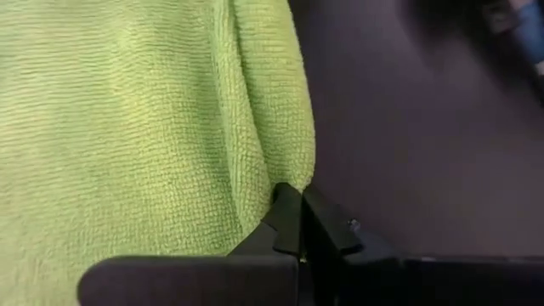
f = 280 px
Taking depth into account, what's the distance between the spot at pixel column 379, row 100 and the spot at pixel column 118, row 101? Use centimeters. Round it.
12 centimetres

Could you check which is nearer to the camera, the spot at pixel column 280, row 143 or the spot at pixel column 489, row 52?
the spot at pixel column 280, row 143

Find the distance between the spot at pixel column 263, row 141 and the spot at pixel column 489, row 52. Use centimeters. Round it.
13 centimetres

